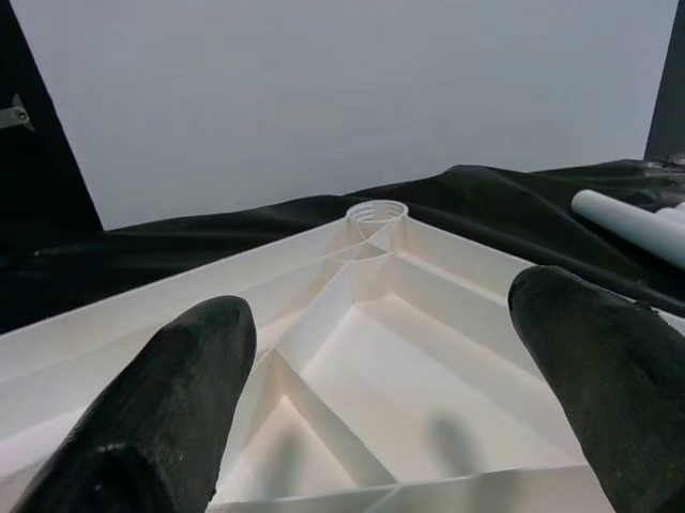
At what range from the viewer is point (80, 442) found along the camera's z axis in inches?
2.17

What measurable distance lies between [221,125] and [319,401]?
1.453 ft

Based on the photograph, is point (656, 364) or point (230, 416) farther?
point (230, 416)

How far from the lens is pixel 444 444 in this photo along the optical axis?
21.4 cm

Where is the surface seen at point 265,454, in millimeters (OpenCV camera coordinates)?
(-43, 101, 218)

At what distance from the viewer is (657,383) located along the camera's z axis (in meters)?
0.061

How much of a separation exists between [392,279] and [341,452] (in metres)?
0.142

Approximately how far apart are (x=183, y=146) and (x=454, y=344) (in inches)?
17.71

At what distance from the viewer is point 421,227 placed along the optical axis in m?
0.343

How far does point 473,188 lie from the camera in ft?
1.600

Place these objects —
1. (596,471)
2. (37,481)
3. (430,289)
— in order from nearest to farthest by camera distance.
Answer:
(37,481) → (596,471) → (430,289)

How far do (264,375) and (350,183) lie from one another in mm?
429

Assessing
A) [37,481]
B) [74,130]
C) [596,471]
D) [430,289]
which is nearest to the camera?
[37,481]

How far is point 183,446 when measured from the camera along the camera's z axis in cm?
6.5

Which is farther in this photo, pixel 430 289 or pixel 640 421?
pixel 430 289

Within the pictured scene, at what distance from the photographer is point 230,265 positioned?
32.6 cm

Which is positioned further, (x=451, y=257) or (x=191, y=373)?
(x=451, y=257)

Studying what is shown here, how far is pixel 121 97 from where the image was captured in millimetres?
526

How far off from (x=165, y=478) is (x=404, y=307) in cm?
26.8

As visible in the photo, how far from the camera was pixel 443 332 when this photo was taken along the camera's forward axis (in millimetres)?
290

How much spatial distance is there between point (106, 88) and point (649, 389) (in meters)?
0.607

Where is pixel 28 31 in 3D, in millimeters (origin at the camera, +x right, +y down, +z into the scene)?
(-359, -248, 482)

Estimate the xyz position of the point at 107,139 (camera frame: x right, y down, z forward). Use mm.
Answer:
(-304, -144, 542)
